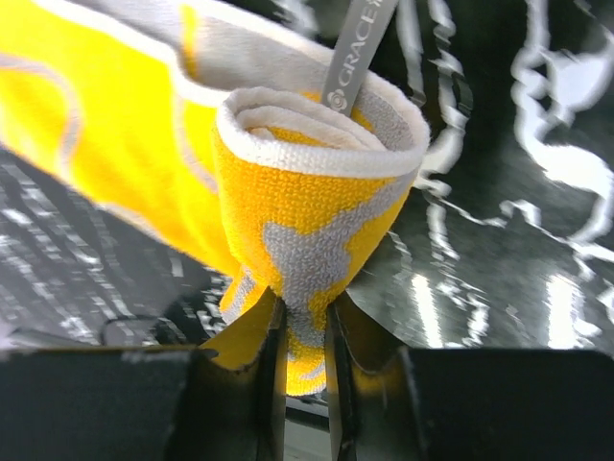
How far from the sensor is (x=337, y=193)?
0.092 meters

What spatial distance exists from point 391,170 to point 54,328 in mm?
531

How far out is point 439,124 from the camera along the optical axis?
0.125 m

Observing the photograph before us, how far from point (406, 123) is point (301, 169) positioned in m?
0.040

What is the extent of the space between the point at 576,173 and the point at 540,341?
0.081 m

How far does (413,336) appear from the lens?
193mm

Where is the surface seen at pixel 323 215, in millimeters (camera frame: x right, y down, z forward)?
(3, -5, 96)

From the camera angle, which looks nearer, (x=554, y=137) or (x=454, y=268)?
(x=554, y=137)

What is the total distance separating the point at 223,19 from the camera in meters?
0.131

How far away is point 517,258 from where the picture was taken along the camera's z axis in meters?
0.142

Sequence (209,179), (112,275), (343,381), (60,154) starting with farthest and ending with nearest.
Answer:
(112,275), (60,154), (209,179), (343,381)

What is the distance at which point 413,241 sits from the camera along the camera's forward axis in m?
0.158

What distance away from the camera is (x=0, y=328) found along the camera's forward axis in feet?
1.992

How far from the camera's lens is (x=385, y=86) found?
0.115 meters

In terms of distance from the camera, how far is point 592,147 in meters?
0.111

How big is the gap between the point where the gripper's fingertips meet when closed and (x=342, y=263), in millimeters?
43

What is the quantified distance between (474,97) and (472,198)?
36mm

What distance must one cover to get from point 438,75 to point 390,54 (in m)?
0.017

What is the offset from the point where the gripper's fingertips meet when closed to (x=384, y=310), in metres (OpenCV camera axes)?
(0.039, 0.019, 0.042)

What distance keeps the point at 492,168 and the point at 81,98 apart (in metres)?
0.182

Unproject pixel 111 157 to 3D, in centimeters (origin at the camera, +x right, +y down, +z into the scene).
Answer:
(-10.1, -3.9, 18.9)

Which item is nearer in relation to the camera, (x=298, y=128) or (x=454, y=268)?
(x=298, y=128)

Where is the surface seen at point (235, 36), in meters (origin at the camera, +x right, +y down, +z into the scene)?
(-0.027, -0.070, 0.132)

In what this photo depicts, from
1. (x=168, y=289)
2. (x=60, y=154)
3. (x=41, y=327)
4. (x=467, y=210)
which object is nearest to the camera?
(x=467, y=210)

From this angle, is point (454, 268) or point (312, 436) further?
point (312, 436)

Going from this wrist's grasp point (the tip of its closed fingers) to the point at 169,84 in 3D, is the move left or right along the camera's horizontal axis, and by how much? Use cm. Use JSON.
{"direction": "left", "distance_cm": 5.6}

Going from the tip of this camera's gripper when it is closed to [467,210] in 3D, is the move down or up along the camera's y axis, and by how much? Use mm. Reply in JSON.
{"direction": "up", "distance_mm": 28}
